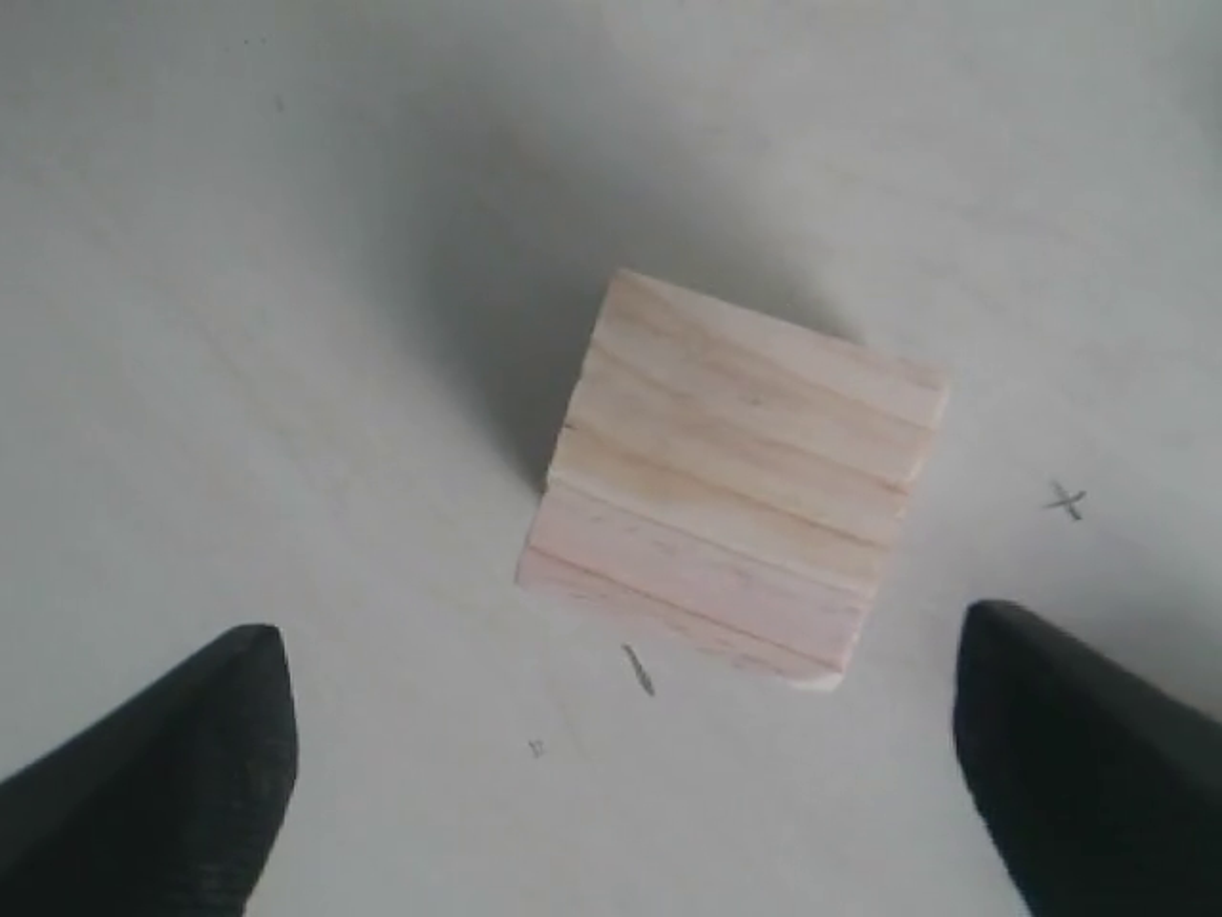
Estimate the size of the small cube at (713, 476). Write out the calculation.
Actual size ≈ 6.1 cm
Edge pixels: (564, 426), (895, 537)
Apparent size = √((895 − 564)² + (537 − 426)²) = 349 px
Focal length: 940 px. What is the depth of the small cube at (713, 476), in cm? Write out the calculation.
Distance = focal length × actual size / apparent size = 940 × 6.1 / 349 = 16.4 cm
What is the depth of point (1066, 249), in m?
0.214
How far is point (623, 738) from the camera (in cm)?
23.2
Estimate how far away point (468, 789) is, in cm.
23.7
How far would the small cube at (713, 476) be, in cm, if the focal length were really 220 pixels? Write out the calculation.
Distance = focal length × actual size / apparent size = 220 × 6.1 / 349 = 3.8 cm
